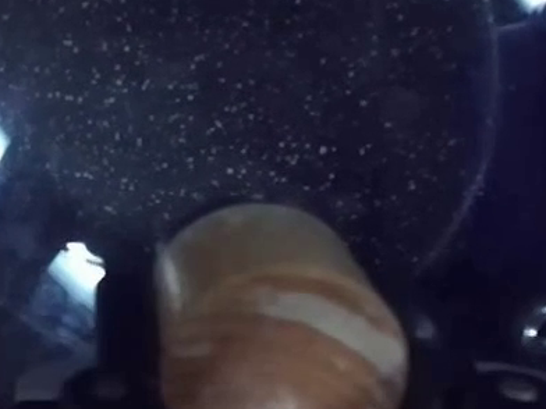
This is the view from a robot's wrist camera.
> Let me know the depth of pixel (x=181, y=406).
Maybe 141 millimetres.
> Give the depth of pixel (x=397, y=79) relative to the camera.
I'd estimate 190 millimetres.
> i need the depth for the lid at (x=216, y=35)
Somewhere near 182 millimetres.
